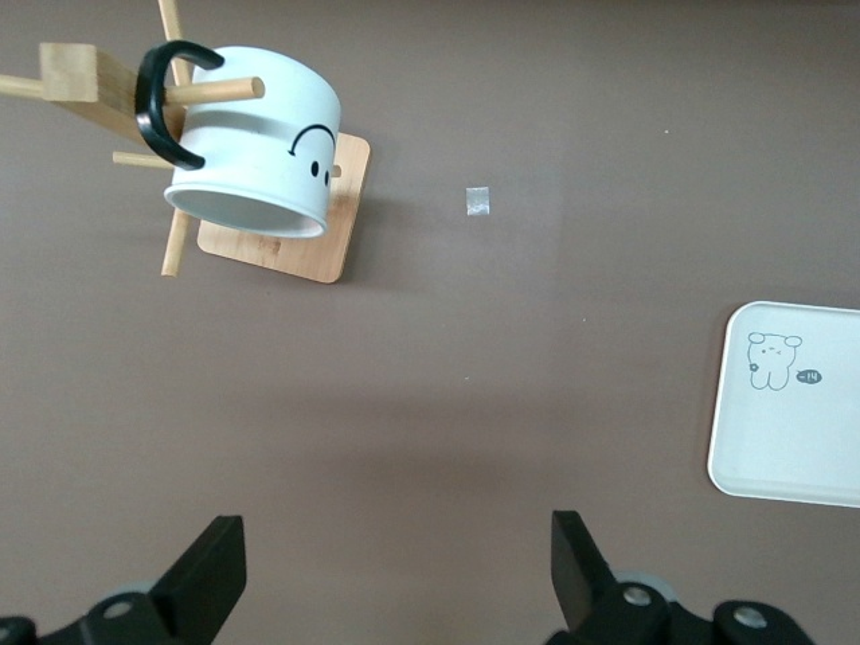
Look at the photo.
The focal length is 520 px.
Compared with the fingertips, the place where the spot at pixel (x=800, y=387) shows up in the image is higher.
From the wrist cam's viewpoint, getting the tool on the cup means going up.
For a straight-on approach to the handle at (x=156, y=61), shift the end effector 0.119 m left and 0.180 m up.
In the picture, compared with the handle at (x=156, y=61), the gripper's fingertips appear lower.
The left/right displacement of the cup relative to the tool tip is 0.083 m left.
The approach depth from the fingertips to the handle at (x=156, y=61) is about 0.092 m.
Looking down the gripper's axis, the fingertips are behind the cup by 0.112 m.
